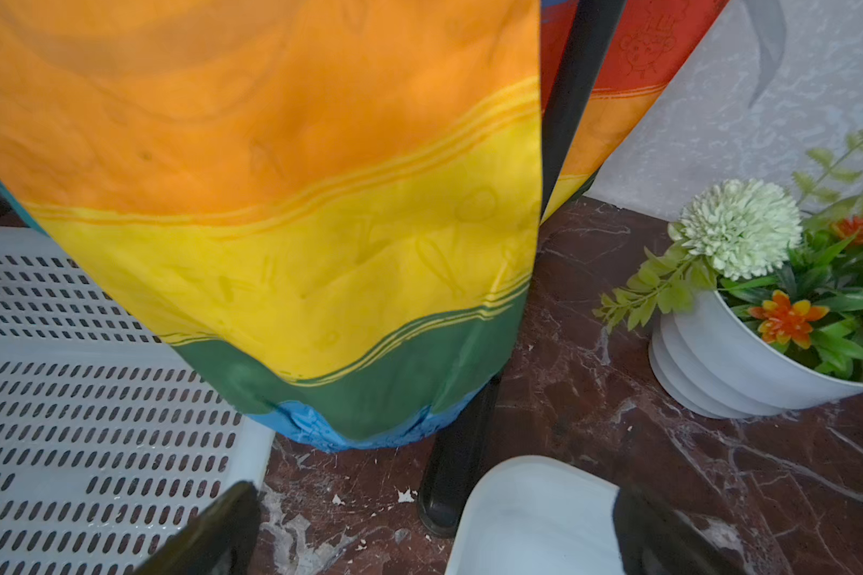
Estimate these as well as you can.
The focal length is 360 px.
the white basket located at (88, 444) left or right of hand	left
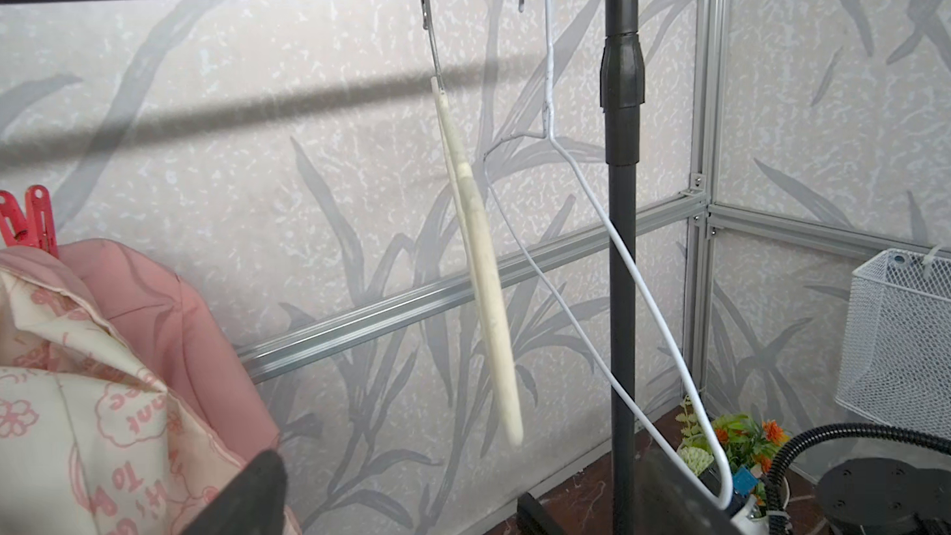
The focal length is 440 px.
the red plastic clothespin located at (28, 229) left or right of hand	left
